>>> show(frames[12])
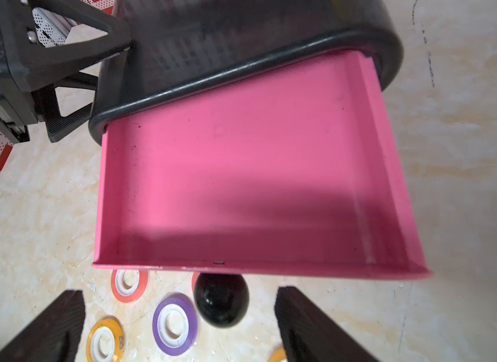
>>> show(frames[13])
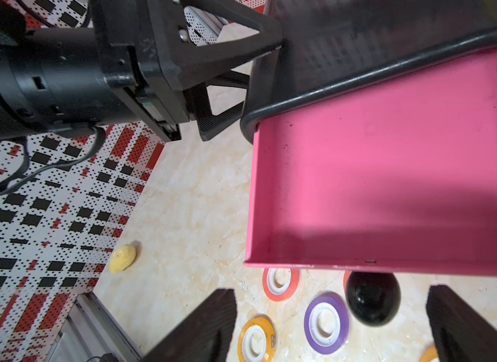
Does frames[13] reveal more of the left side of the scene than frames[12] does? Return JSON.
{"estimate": "yes"}
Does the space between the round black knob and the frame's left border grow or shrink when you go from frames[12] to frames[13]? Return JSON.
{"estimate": "grow"}
